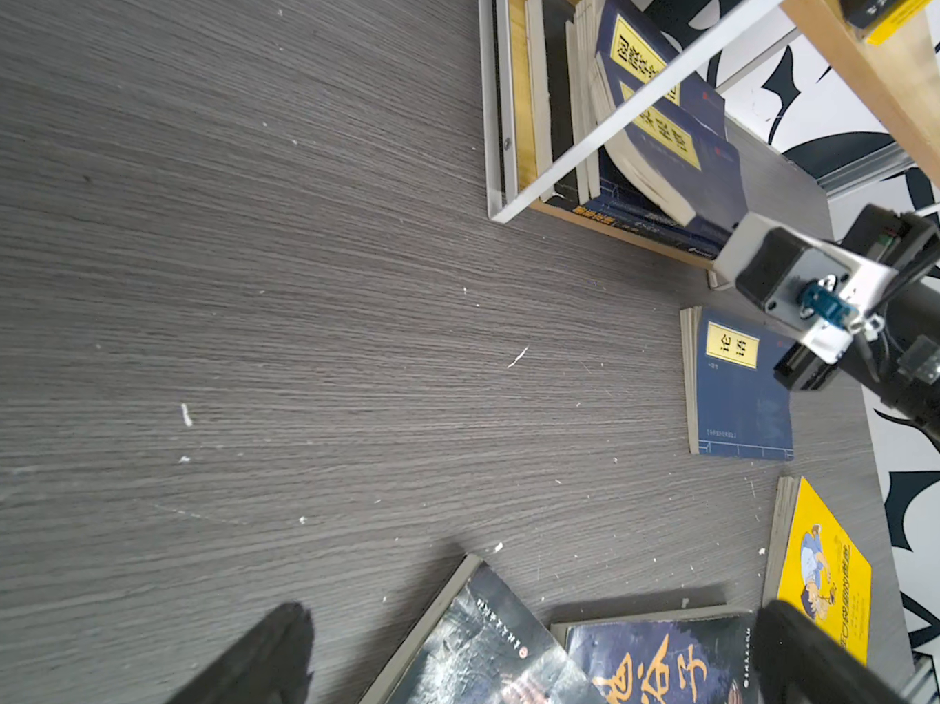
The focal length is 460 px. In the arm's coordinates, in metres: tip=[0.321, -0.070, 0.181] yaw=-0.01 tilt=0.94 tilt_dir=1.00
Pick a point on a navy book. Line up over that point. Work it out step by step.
Navy book: at (735, 395)
Where the gripper would land: (319, 565)
Error right in the picture ≈ 0.376 m
Error up in the picture ≈ 0.128 m
Picture right, in the arm's axes = (cos(yaw), sin(yaw)) = (cos(-0.01), sin(-0.01)) = (1.000, -0.010)
Picture up, in the arm's axes = (-sin(yaw), cos(yaw)) = (0.010, 1.000)
Move = error right * picture right + error up * picture up = 0.376 * (1.000, -0.010) + 0.128 * (0.010, 1.000) = (0.377, 0.124) m
Target = tip + move = (0.321, -0.070) + (0.377, 0.124) = (0.698, 0.054) m
Length of the move = sqrt(0.377^2 + 0.124^2) = 0.397 m
Already lined up (within 0.02 m)? 0.397 >= 0.02, so no
